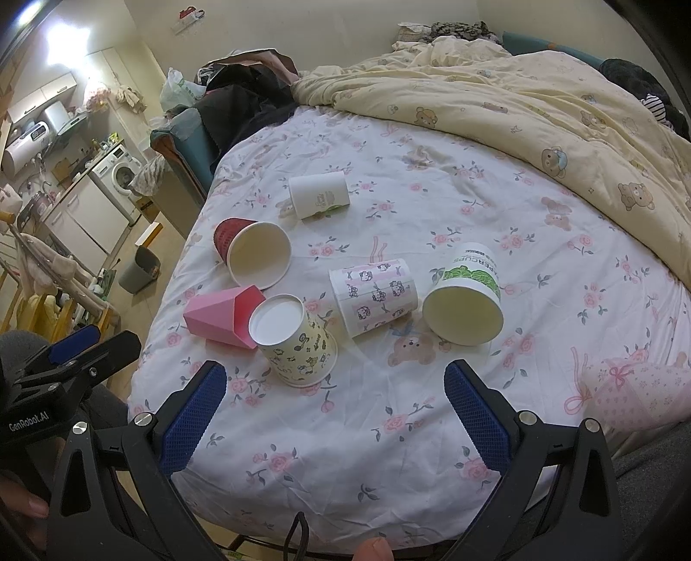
Query: what's the camera-frame offset from the Hello Kitty cup seen at (372, 294) to the green-print cup seen at (461, 308) (left/right, up/down, forward/back)?
Result: Right: 7.2 cm, down: 1.1 cm, back: 2.8 cm
Query: At a 4 cm opening, is the Hello Kitty cup seen at (372, 294) too wide for the gripper fingers?
Result: Yes
